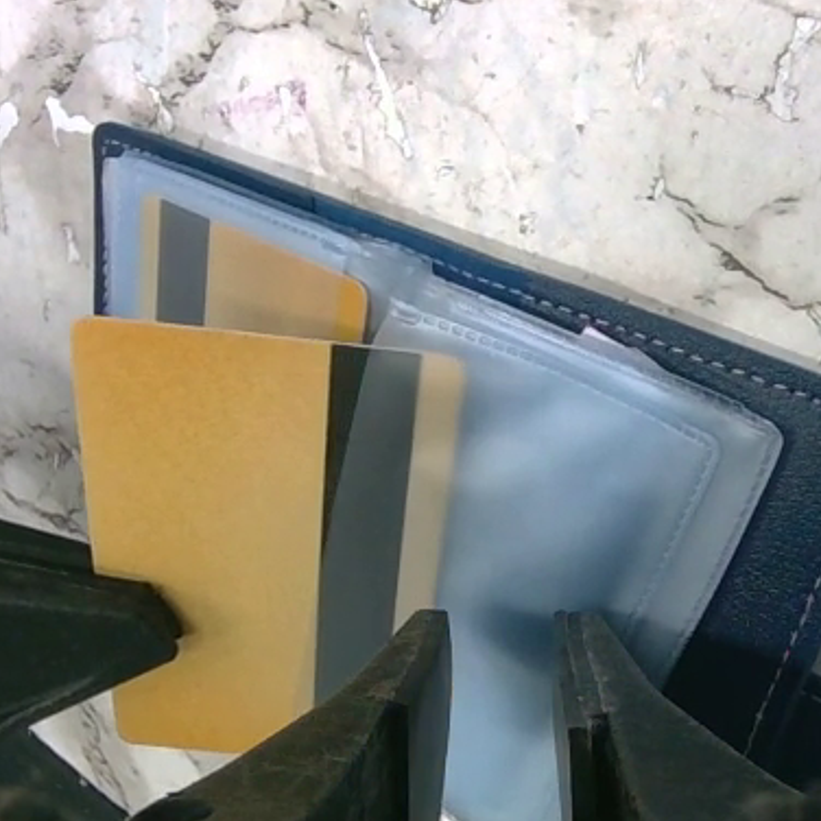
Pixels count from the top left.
- Jaw opening for the thin credit card at column 267, row 442, in cm?
- Around 5.4 centimetres, I'd say.
